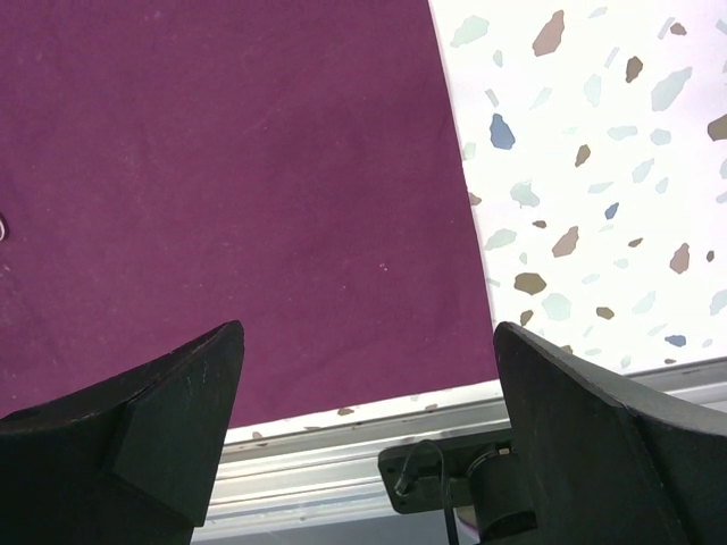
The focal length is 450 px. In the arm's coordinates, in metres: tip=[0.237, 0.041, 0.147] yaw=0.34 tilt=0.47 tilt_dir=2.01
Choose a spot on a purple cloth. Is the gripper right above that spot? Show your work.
Purple cloth: pixel (245, 159)
Spot straight below the gripper: (381, 219)
Error right in the image ≈ -0.079 m
Error up in the image ≈ 0.037 m
Image right, in the arm's axes = (cos(yaw), sin(yaw)) = (cos(0.34), sin(0.34)) = (0.943, 0.333)
Image up, in the arm's axes = (-sin(yaw), cos(yaw)) = (-0.333, 0.943)
Move = error right × image right + error up × image up = -0.079 × (0.943, 0.333) + 0.037 × (-0.333, 0.943) = (-0.087, 0.009) m
New position = tip + move = (0.237, 0.041) + (-0.087, 0.009) = (0.150, 0.050) m
Distance to move = √((-0.087)² + 0.009²) = 0.087 m
Lined up (within 0.02 m)? 0.087 ≥ 0.02, so no
